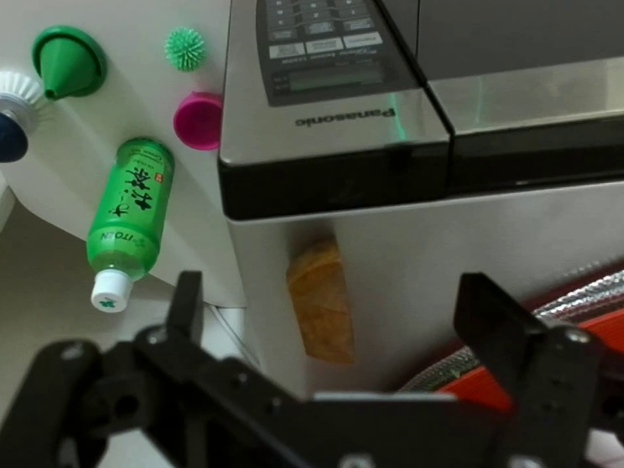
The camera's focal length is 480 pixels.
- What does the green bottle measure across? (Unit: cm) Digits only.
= 6.3
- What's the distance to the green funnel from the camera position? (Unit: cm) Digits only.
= 44.1
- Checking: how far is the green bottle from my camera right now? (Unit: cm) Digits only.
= 43.6
